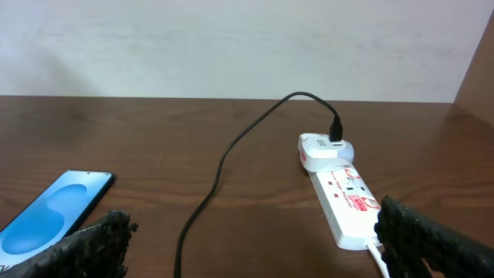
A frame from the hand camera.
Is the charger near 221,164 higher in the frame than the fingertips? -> Yes
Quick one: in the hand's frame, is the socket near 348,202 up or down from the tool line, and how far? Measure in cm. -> down 12.3
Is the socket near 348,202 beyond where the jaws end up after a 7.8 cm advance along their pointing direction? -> Yes
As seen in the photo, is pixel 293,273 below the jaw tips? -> Yes
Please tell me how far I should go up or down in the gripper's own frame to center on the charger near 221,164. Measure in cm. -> down 12.5
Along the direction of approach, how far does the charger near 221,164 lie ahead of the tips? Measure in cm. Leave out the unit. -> 26.1
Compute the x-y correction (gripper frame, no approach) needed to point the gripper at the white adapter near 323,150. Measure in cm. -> right 10.5 / down 8.6
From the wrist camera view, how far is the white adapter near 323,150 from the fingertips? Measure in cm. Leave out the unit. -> 26.7
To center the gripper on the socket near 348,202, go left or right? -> right
